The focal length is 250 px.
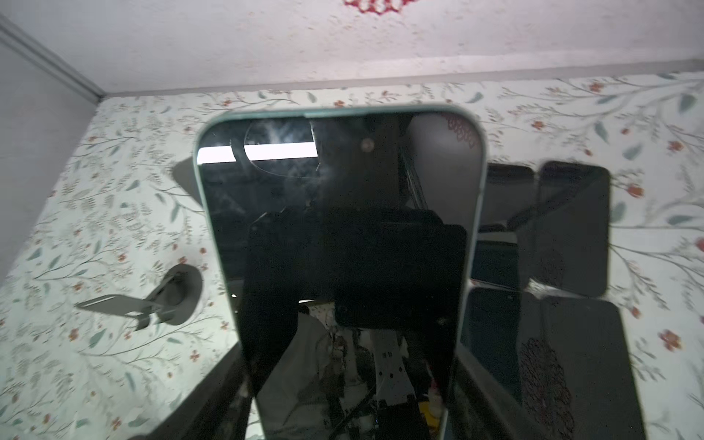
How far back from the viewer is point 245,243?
0.069 m

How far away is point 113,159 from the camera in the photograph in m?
0.511

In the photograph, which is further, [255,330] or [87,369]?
[87,369]

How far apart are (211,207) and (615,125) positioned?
47.0cm

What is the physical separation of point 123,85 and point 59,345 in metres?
0.531

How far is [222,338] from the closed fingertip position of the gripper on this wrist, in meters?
0.323

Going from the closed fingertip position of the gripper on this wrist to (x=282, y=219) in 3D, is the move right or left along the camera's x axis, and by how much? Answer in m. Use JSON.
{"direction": "left", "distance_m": 0.017}

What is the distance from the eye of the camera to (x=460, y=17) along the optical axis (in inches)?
13.88

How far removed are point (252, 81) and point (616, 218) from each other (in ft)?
2.040

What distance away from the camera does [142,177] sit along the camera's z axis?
1.562 ft

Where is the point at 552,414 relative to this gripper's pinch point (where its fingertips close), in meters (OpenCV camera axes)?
(0.197, 0.133, 0.143)

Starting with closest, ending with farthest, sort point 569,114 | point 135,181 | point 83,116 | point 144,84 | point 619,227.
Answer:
point 619,227, point 569,114, point 135,181, point 144,84, point 83,116

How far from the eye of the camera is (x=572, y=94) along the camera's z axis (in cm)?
34.3

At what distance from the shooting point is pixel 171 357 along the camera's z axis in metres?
0.348

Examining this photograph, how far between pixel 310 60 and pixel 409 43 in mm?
179

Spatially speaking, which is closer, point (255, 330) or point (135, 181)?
point (255, 330)

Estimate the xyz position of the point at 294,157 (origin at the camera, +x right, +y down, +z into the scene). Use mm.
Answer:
(-14, -13, 61)

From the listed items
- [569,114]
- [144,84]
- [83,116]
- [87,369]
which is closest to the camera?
[569,114]

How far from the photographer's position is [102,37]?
18.80 inches

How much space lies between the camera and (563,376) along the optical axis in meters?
0.244

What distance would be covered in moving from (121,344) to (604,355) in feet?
2.015

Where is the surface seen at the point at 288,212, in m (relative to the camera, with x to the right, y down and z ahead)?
(-0.017, 0.000, 0.066)

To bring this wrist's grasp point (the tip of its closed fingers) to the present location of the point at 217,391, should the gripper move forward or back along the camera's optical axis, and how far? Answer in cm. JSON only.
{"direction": "back", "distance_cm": 2.6}

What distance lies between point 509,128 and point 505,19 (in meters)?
0.143

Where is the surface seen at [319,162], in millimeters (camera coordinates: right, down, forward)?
(-8, -12, 62)

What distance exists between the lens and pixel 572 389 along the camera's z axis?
0.240 meters

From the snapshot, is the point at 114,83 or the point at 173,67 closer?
the point at 173,67
